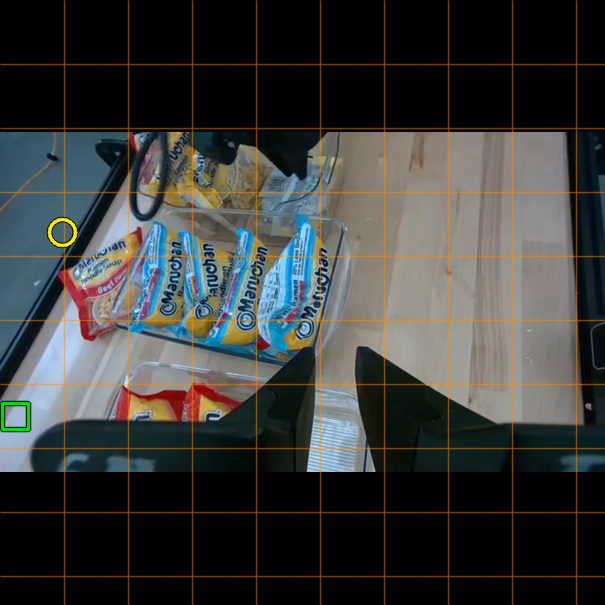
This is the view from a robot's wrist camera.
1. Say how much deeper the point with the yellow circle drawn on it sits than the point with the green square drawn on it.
My estimate is 1559 millimetres.
